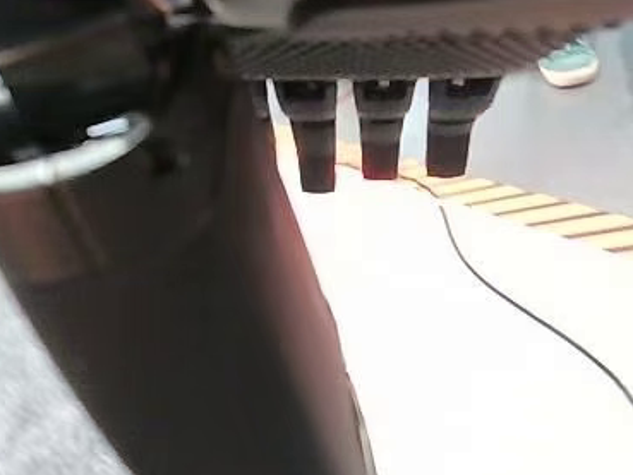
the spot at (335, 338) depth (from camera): 0.09 m
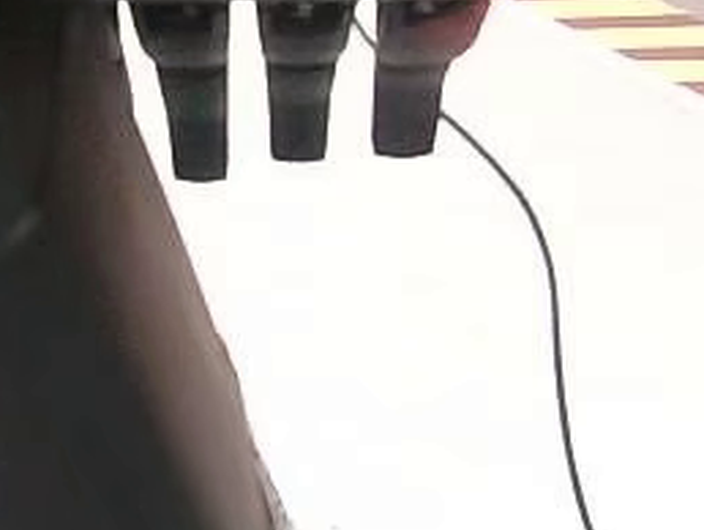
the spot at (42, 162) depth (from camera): 0.07 m
